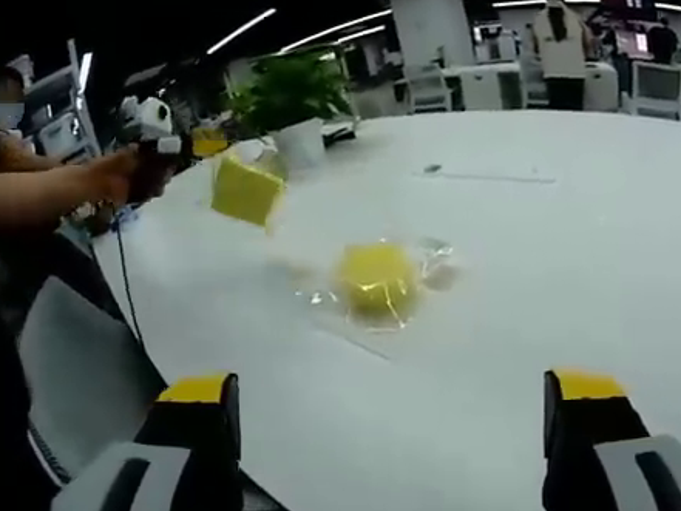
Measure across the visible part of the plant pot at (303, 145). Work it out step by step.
Real size ≈ 12.8 cm
Edges: (279, 155), (321, 139)
Size in pixels = √((321 - 279)² + (155 - 139)²) = 45 px
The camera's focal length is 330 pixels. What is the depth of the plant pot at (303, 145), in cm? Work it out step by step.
Distance from the camera = focal length × real size / size in pixels = 330 × 12.8 / 45 = 93.9 cm
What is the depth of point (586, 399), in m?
0.079
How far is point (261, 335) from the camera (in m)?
0.335
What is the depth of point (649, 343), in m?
0.206
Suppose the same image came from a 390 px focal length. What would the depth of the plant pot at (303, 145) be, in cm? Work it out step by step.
Distance from the camera = focal length × real size / size in pixels = 390 × 12.8 / 45 = 110.9 cm
